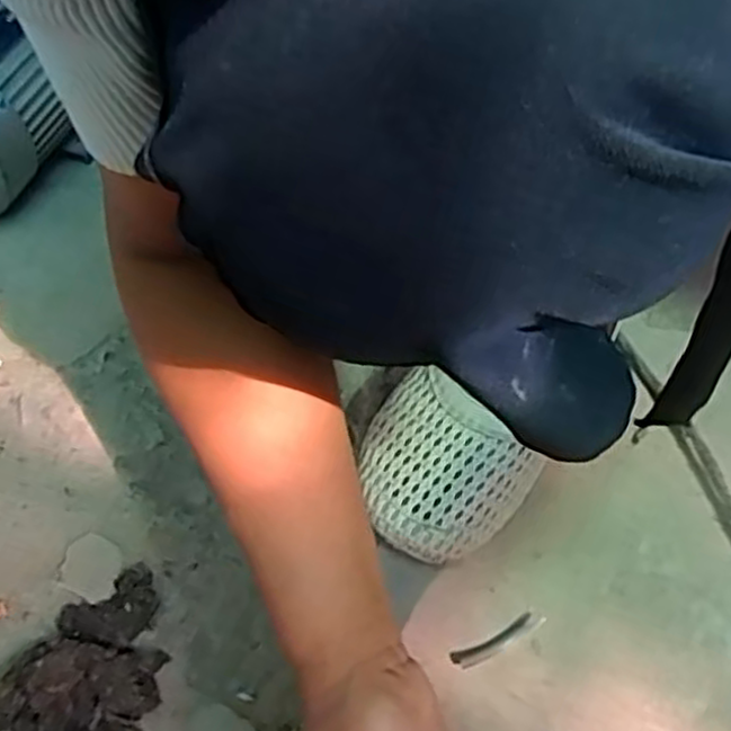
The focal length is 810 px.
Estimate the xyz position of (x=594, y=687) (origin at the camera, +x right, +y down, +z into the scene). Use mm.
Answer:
(126, 178, 451)

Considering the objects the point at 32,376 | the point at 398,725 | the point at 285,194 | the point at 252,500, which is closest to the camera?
the point at 285,194

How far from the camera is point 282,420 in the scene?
338 mm

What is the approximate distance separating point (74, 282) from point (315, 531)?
16.25 inches

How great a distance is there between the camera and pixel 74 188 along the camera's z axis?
0.711 meters

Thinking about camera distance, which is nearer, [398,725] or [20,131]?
[398,725]

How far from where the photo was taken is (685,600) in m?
0.481

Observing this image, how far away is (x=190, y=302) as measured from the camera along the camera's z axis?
0.348m

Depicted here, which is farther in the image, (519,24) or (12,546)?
(12,546)

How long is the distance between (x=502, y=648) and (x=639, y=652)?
7.6 centimetres

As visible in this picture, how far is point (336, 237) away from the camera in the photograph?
0.172m

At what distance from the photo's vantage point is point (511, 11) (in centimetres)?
13.9

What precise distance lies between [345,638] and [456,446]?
198 mm

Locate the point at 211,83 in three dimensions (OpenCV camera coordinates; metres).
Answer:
(-0.031, -0.056, 0.162)

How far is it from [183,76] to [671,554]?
43.3 centimetres

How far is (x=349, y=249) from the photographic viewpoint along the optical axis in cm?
17.3

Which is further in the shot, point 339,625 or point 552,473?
point 552,473

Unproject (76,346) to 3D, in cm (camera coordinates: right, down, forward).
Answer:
(-22.1, -1.5, 60.6)

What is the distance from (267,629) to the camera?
1.549ft

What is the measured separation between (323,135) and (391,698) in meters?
0.214

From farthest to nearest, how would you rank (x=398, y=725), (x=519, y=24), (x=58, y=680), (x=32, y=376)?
(x=32, y=376) > (x=58, y=680) > (x=398, y=725) > (x=519, y=24)

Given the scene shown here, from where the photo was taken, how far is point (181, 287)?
34.9 centimetres

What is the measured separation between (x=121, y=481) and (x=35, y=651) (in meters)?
0.126
